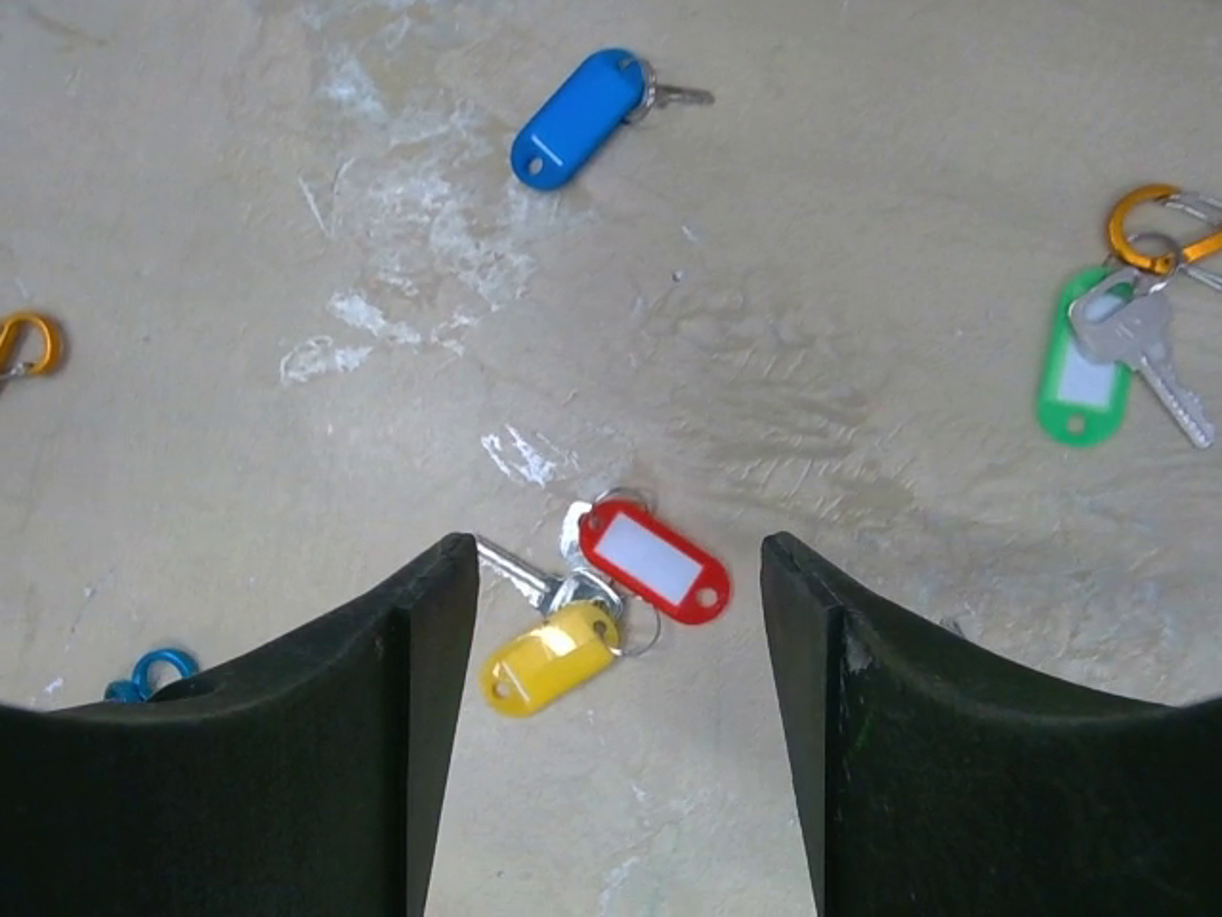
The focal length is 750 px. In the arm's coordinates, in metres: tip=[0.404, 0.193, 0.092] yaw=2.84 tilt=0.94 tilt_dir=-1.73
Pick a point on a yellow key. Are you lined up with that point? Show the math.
Yellow key: pixel (548, 661)
Going straight down, the gripper lands at: (665, 531)
Gap right in the picture: about -0.036 m
Gap up in the picture: about -0.039 m
Picture right, in the arm's axes = (cos(yaw), sin(yaw)) = (cos(2.84), sin(2.84)) = (-0.955, 0.297)
Picture up, in the arm's axes = (-sin(yaw), cos(yaw)) = (-0.297, -0.955)
Move = gap right * picture right + gap up * picture up = -0.036 * (-0.955, 0.297) + (-0.039) * (-0.297, -0.955) = (0.046, 0.027) m
New position = tip + move = (0.404, 0.193) + (0.046, 0.027) = (0.450, 0.220) m
Distance to move = sqrt(0.046^2 + 0.027^2) = 0.053 m
Lined up (within 0.02 m)? 0.053 >= 0.02, so no
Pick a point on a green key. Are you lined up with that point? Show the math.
Green key: pixel (1083, 365)
Going straight down, the gripper lands at: (665, 531)
Gap right in the picture: about 0.114 m
Gap up in the picture: about 0.046 m
Picture right, in the arm's axes = (cos(yaw), sin(yaw)) = (cos(2.84), sin(2.84)) = (-0.955, 0.297)
Picture up, in the arm's axes = (-sin(yaw), cos(yaw)) = (-0.297, -0.955)
Move = gap right * picture right + gap up * picture up = 0.114 * (-0.955, 0.297) + 0.046 * (-0.297, -0.955) = (-0.123, -0.010) m
New position = tip + move = (0.404, 0.193) + (-0.123, -0.010) = (0.281, 0.183) m
Distance to move = sqrt((-0.123)^2 + (-0.010)^2) = 0.123 m
Lined up (within 0.02 m)? 0.123 >= 0.02, so no
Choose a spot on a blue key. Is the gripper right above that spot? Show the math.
Blue key: pixel (577, 115)
Going straight down, the gripper lands at: (665, 531)
Gap right in the picture: about -0.025 m
Gap up in the picture: about 0.123 m
Picture right, in the arm's axes = (cos(yaw), sin(yaw)) = (cos(2.84), sin(2.84)) = (-0.955, 0.297)
Picture up, in the arm's axes = (-sin(yaw), cos(yaw)) = (-0.297, -0.955)
Move = gap right * picture right + gap up * picture up = -0.025 * (-0.955, 0.297) + 0.123 * (-0.297, -0.955) = (-0.013, -0.125) m
New position = tip + move = (0.404, 0.193) + (-0.013, -0.125) = (0.391, 0.068) m
Distance to move = sqrt((-0.013)^2 + (-0.125)^2) = 0.126 m
Lined up (within 0.02 m)? 0.126 >= 0.02, so no
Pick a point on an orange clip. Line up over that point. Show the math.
Orange clip: pixel (1146, 228)
Going straight down, the gripper lands at: (665, 531)
Gap right in the picture: about 0.131 m
Gap up in the picture: about 0.083 m
Picture right, in the arm's axes = (cos(yaw), sin(yaw)) = (cos(2.84), sin(2.84)) = (-0.955, 0.297)
Picture up, in the arm's axes = (-sin(yaw), cos(yaw)) = (-0.297, -0.955)
Move = gap right * picture right + gap up * picture up = 0.131 * (-0.955, 0.297) + 0.083 * (-0.297, -0.955) = (-0.150, -0.040) m
New position = tip + move = (0.404, 0.193) + (-0.150, -0.040) = (0.254, 0.153) m
Distance to move = sqrt((-0.150)^2 + (-0.040)^2) = 0.155 m
Lined up before the move (within 0.02 m)? 0.155 >= 0.02, so no
